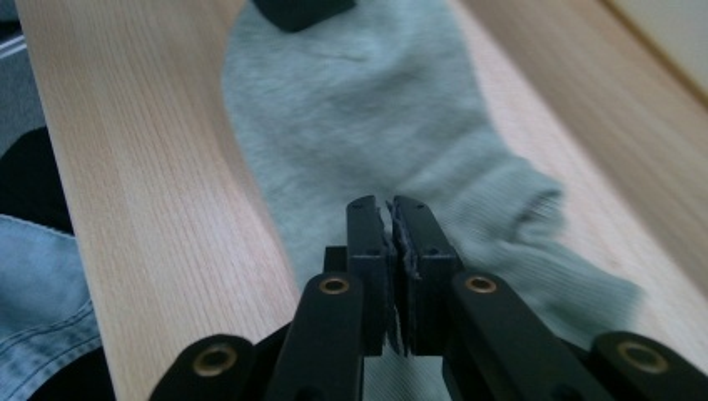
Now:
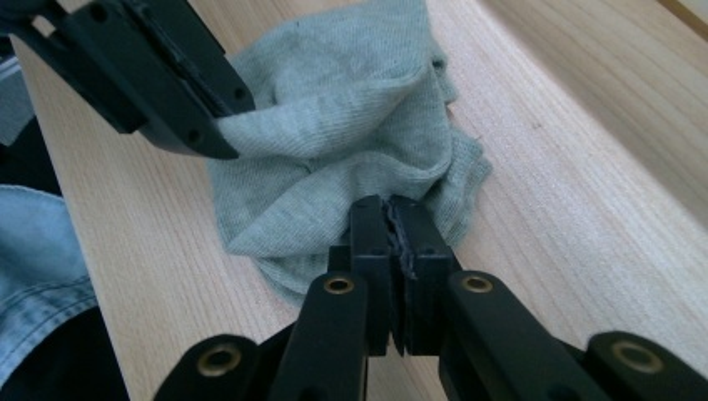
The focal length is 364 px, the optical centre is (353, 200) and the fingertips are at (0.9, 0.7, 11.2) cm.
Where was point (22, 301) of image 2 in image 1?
[9, 350]
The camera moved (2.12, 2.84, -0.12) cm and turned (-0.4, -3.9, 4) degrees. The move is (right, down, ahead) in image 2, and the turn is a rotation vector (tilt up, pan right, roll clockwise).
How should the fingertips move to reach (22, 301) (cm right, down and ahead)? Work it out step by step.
Match in image 1: (9, 350)
Lens distortion: small
Without the rotation = (9, 350) rotated by (0.4, 3.9, -4) degrees = (64, 360)
Parallax in y = 360 − 301 = 59 px
Pixels from centre = 360 − 200 = 160 px
Depth = (focal length × move down − pixels from centre × move ahead) ÷ parallax = (364 × 2.84 − 160 × (-0.12)) ÷ 59 = (1033.76 − (-19.2)) ÷ 59 = 1052.96 ÷ 59 = 17.8 cm
Right of the camera = (x − centre x) × depth ÷ focal length = (22 − 353) × 17.8 ÷ 364 = -16.2 cm
Down from the camera = (y − centre y) × depth ÷ focal length = (301 − 200) × 17.8 ÷ 364 = 4.9 cm
Offset = (right, down, depth) − fingertips = (-16.2, 4.9, 17.8) − (0.9, 0.7, 11.2) = (-17.1, 4.2, 6.6) cm
Would closing now pinch that exact spot? no
